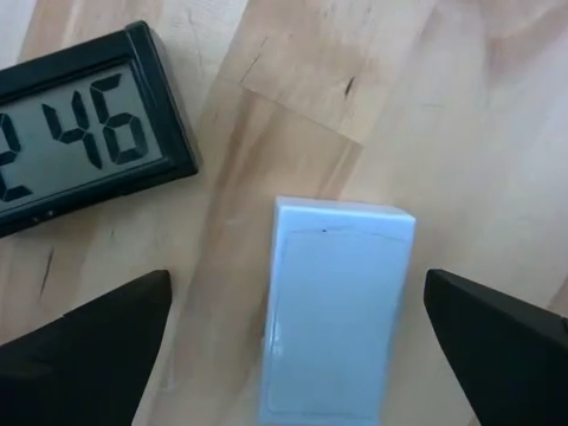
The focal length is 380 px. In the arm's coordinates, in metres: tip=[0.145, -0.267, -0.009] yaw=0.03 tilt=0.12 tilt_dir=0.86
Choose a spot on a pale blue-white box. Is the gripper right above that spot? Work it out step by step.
Pale blue-white box: at (334, 309)
Where the gripper would land: (300, 283)
Offset right in the picture ≈ 0.006 m
Offset up in the picture ≈ 0.001 m
Picture right, in the arm's axes = (cos(yaw), sin(yaw)) = (cos(0.03), sin(0.03)) = (1.000, 0.030)
Picture up, in the arm's axes = (-sin(yaw), cos(yaw)) = (-0.030, 1.000)
Move = offset right × picture right + offset up × picture up = 0.006 × (1.000, 0.030) + 0.001 × (-0.030, 1.000) = (0.006, 0.001) m
New position = tip + move = (0.145, -0.267) + (0.006, 0.001) = (0.151, -0.266) m
Length of the move = √(0.006² + 0.001²) = 0.006 m
Lined up (within 0.02 m)? 0.006 < 0.02, so yes
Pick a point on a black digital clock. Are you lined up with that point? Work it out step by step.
Black digital clock: at (43, 134)
Where the gripper would land: (300, 283)
Offset right in the picture ≈ -0.059 m
Offset up in the picture ≈ 0.043 m
Picture right, in the arm's axes = (cos(yaw), sin(yaw)) = (cos(0.03), sin(0.03)) = (1.000, 0.030)
Picture up, in the arm's axes = (-sin(yaw), cos(yaw)) = (-0.030, 1.000)
Move = offset right × picture right + offset up × picture up = -0.059 × (1.000, 0.030) + 0.043 × (-0.030, 1.000) = (-0.060, 0.041) m
New position = tip + move = (0.145, -0.267) + (-0.060, 0.041) = (0.085, -0.226) m
Length of the move = √((-0.060)² + 0.041²) = 0.073 m
Lined up (within 0.02 m)? 0.073 ≥ 0.02, so no
